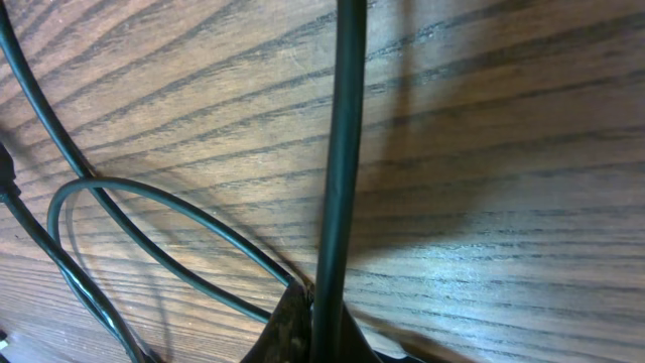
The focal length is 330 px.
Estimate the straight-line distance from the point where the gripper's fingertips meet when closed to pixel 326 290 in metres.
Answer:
0.027

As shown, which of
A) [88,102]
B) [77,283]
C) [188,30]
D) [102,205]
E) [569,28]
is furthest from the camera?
[77,283]

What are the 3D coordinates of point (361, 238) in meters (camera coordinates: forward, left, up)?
(0.096, -0.012, -0.017)

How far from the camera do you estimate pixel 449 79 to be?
6.8 centimetres

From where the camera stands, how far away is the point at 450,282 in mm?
92

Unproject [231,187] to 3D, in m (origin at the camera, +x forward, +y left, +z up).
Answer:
(0.105, 0.028, -0.002)

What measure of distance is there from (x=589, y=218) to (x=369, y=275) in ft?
0.189

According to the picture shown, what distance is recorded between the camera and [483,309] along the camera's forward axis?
0.093 m

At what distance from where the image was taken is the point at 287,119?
0.086 meters

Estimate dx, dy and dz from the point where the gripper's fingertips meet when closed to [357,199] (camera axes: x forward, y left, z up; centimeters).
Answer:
(-0.4, -1.1, 3.0)

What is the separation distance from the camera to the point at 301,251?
0.108 m

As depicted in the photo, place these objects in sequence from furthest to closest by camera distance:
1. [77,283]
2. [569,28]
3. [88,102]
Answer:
[77,283] > [88,102] > [569,28]

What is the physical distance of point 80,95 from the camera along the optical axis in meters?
0.111

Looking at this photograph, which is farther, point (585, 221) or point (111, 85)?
point (111, 85)

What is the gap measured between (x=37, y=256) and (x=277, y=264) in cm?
16.8

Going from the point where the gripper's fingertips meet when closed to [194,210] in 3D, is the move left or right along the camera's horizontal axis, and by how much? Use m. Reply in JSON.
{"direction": "left", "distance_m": 0.044}

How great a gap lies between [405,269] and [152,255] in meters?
0.103

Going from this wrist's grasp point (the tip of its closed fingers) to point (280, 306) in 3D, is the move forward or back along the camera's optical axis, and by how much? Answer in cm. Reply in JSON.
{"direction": "back", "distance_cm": 1.8}

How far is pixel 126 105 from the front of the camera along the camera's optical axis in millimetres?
105

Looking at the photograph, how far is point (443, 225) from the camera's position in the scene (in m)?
0.085

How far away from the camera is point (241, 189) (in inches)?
4.10

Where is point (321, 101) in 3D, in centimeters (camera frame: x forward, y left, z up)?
(8.0, -0.1, 1.9)

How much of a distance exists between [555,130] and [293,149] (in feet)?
0.197

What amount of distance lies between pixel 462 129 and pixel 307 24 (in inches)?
1.64

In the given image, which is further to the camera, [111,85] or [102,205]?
[102,205]

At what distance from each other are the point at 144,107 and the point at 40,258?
153 mm

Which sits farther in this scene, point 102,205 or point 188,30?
point 102,205
